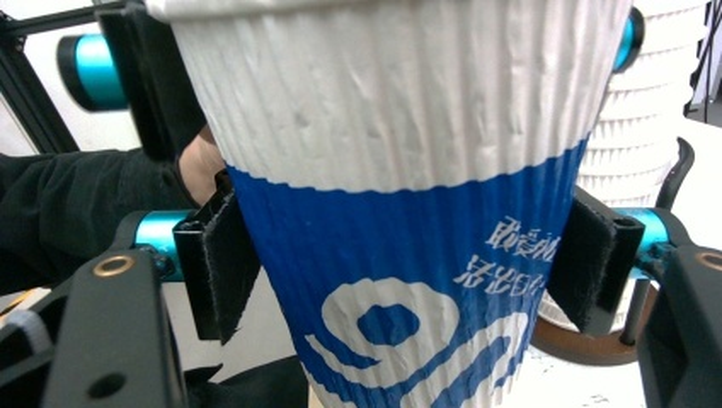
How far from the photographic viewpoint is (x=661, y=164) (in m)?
0.19

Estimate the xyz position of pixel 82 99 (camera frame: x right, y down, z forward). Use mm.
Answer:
(-54, -20, 71)

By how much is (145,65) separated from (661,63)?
0.667 feet

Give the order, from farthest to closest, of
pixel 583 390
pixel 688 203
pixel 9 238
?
1. pixel 688 203
2. pixel 9 238
3. pixel 583 390

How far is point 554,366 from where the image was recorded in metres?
0.24

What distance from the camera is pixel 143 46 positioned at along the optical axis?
6.4 cm

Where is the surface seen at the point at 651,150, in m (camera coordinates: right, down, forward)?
(0.144, -0.026, 0.182)

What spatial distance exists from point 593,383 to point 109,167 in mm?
363

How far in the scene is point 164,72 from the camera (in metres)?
0.07

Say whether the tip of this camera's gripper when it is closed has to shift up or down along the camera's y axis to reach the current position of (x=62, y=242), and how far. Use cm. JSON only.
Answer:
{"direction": "down", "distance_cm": 2.5}

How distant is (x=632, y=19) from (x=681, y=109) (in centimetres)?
14.9

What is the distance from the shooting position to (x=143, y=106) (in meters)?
0.07

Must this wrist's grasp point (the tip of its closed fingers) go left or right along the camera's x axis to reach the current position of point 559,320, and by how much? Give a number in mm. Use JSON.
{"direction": "right", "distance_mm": 124}

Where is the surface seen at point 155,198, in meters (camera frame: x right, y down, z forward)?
(-0.144, -0.004, 0.258)

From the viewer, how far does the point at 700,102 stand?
1.88 m

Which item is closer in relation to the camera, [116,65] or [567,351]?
[116,65]

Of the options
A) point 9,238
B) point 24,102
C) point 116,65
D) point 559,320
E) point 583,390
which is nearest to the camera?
point 116,65

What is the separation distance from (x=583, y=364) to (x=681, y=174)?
0.13 metres

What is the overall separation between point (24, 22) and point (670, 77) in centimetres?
156.2

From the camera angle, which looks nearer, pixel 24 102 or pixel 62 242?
pixel 62 242

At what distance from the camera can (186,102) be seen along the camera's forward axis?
76 mm

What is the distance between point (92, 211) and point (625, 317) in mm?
378

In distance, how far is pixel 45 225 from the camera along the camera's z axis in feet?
0.95

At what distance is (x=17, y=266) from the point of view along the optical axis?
0.976 ft

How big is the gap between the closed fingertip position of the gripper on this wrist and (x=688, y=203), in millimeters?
404

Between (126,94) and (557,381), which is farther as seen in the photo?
(557,381)

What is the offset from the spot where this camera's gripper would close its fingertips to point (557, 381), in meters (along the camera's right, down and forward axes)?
(0.113, 0.105, 0.116)
